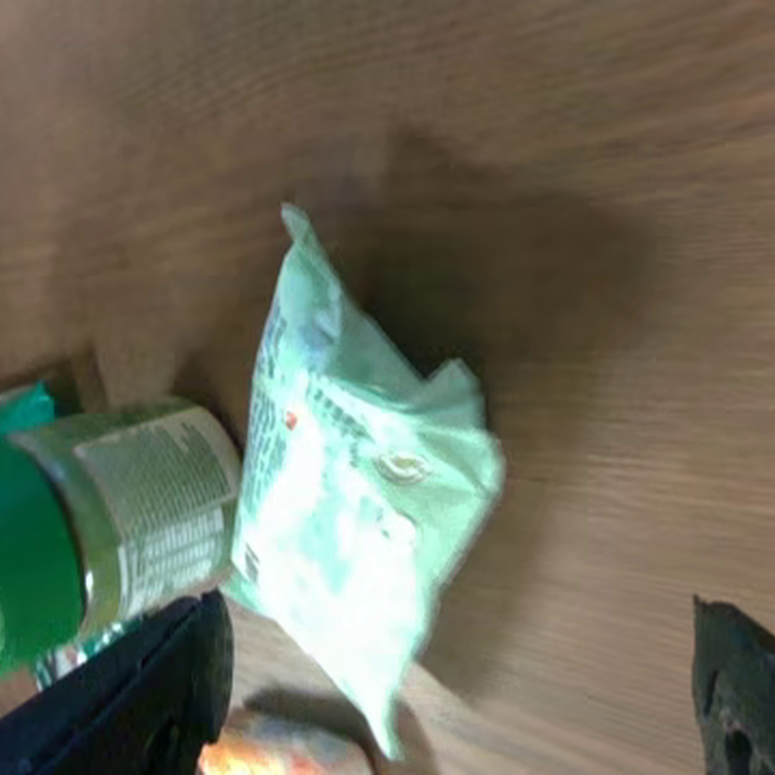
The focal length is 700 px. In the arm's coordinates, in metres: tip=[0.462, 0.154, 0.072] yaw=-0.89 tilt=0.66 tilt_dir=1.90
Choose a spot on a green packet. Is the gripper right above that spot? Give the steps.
Green packet: at (371, 453)
Where the gripper would land: (643, 485)
Offset right in the picture ≈ -0.048 m
Offset up in the picture ≈ 0.008 m
Picture right, in the arm's axes = (cos(yaw), sin(yaw)) = (cos(-0.89), sin(-0.89)) = (0.629, -0.777)
Picture up, in the arm's axes = (-sin(yaw), cos(yaw)) = (0.777, 0.629)
Move = offset right * picture right + offset up * picture up = -0.048 * (0.629, -0.777) + 0.008 * (0.777, 0.629) = (-0.024, 0.042) m
New position = tip + move = (0.462, 0.154) + (-0.024, 0.042) = (0.438, 0.196) m
Length of the move = sqrt((-0.024)^2 + 0.042^2) = 0.048 m
Lined up (within 0.02 m)? 0.048 >= 0.02, so no
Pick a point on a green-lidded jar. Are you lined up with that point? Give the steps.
Green-lidded jar: at (65, 519)
Where the gripper would land: (643, 485)
Offset right in the picture ≈ -0.138 m
Offset up in the picture ≈ -0.022 m
Picture right, in the arm's axes = (cos(yaw), sin(yaw)) = (cos(-0.89), sin(-0.89)) = (0.629, -0.777)
Picture up, in the arm's axes = (-sin(yaw), cos(yaw)) = (0.777, 0.629)
Move = offset right * picture right + offset up * picture up = -0.138 * (0.629, -0.777) + (-0.022) * (0.777, 0.629) = (-0.104, 0.093) m
New position = tip + move = (0.462, 0.154) + (-0.104, 0.093) = (0.358, 0.247) m
Length of the move = sqrt((-0.104)^2 + 0.093^2) = 0.140 m
Lined up (within 0.02 m)? 0.140 >= 0.02, so no
